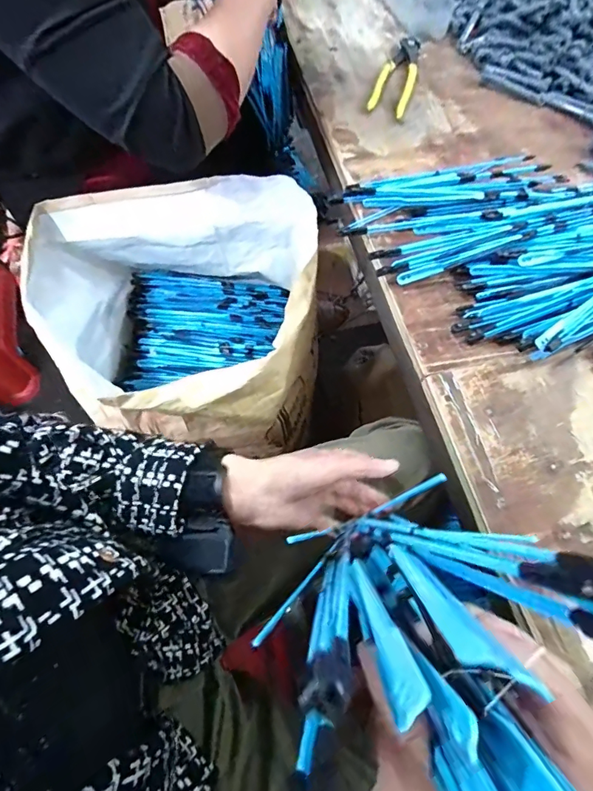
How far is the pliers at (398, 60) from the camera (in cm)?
61.2
